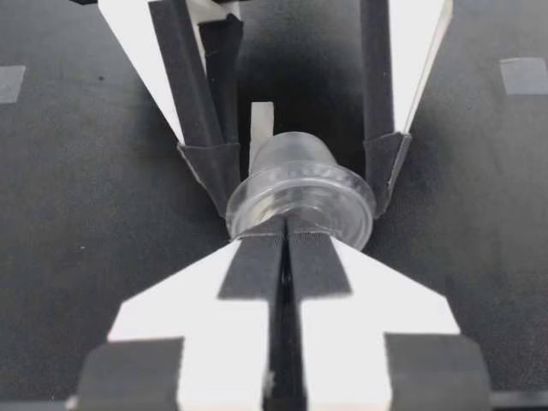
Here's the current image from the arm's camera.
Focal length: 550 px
In camera coordinates, the spot at (37,355) has a depth of 175 mm.
Along the camera's viewing axis, the spot at (448,293) is 179 mm out.
The spot at (46,16) sits 235 mm from the camera.
The spot at (465,63) has a depth from the camera of 217 mm.
Between the spot at (10,141) and the spot at (62,389), the greater distance from the camera belongs to the spot at (10,141).
From the spot at (119,218) to the spot at (10,141) it is 57 mm.
